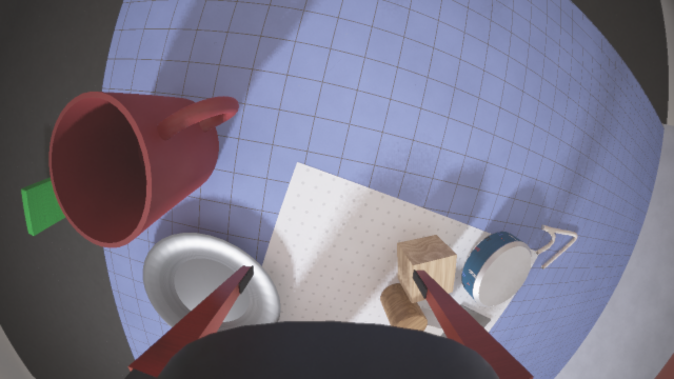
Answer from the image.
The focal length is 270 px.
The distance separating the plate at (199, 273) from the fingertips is 17.0 cm.
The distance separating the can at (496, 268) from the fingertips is 19.9 cm.
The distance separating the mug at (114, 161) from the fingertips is 18.3 cm.
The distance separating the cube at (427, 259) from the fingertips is 11.6 cm.
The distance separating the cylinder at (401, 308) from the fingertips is 13.1 cm.
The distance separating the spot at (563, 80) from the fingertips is 34.0 cm.
